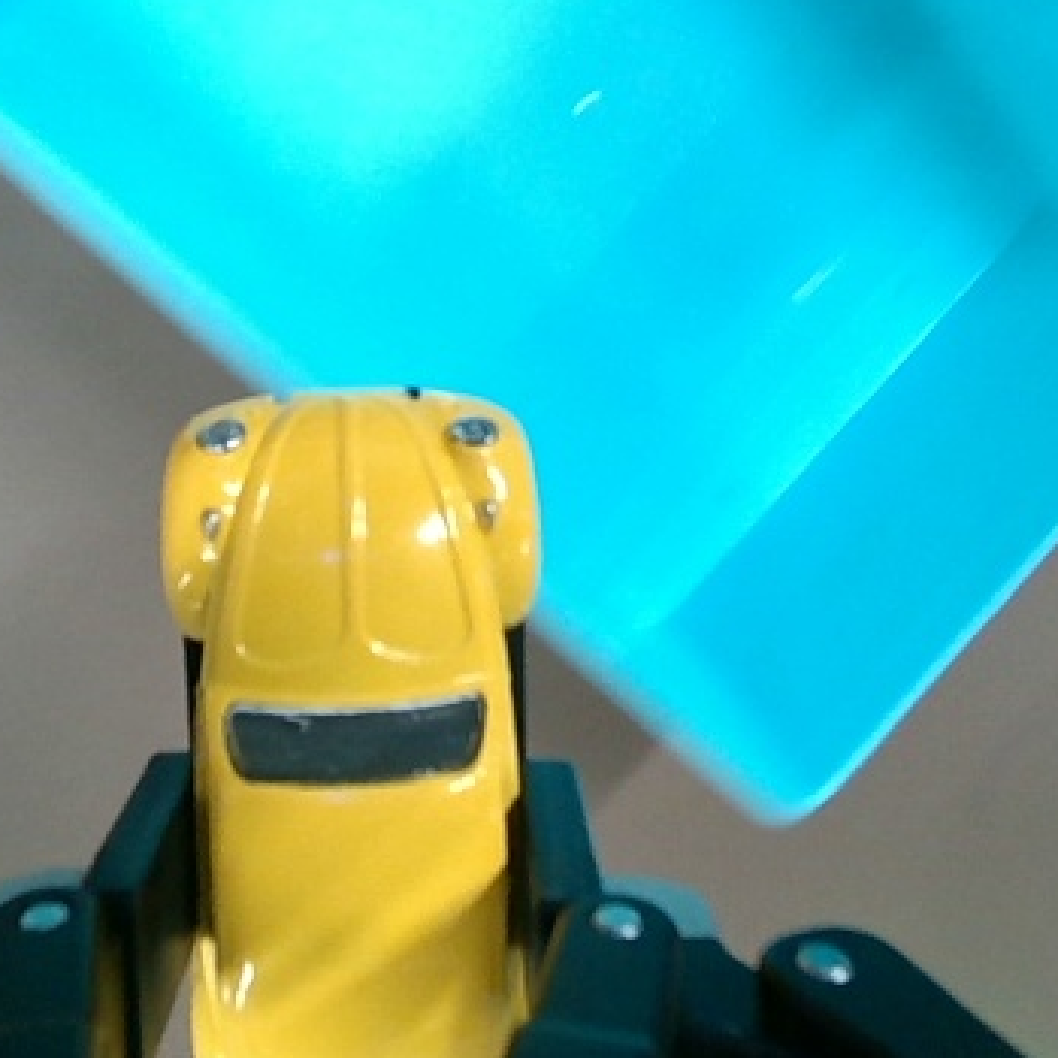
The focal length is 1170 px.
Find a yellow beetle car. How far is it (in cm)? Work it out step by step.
Pixel: (349, 530)
Edge pixels: (194, 754), (521, 754)
Size in pixels = 521 - 194 = 327 px
Real size ≈ 3.9 cm
Distance from the camera = focal length · real size / size in pixels = 1170 · 3.9 / 327 = 14.0 cm
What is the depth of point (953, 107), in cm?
40.6
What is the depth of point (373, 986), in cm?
13.5
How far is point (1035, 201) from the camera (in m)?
0.423
